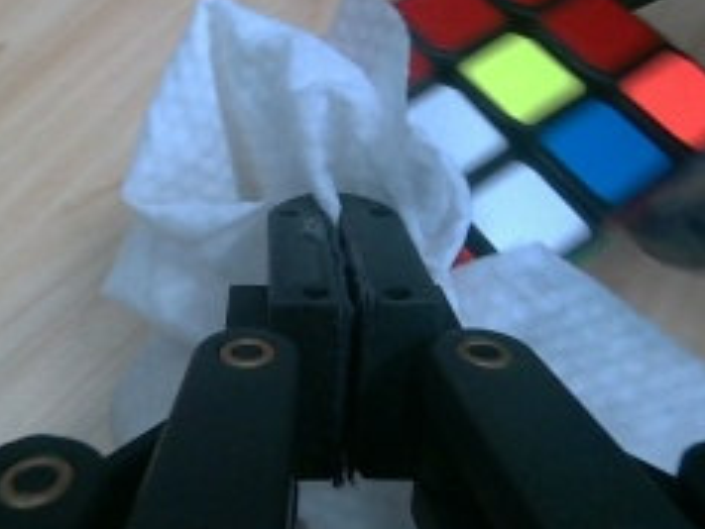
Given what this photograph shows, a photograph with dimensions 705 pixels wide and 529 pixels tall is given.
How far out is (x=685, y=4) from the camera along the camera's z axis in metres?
0.200

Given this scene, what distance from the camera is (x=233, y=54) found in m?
0.091

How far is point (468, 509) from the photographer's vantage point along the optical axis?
68 mm

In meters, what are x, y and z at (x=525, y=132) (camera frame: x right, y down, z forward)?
(0.027, -0.021, 0.104)

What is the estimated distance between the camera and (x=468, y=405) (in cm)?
6.4

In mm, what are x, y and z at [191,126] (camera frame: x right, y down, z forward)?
(-25, -21, 96)

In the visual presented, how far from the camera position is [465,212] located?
93 mm

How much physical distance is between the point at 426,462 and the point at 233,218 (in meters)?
0.043

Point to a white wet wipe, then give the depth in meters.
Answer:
(278, 156), 0.095 meters

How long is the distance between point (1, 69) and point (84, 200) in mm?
53

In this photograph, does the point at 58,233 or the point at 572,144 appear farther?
the point at 58,233

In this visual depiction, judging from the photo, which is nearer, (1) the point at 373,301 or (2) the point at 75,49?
(1) the point at 373,301

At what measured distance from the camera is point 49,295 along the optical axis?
0.149 metres

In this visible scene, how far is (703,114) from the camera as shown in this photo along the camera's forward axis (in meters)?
0.113

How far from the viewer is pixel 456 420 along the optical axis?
0.065 meters

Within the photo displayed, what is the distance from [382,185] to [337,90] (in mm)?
15
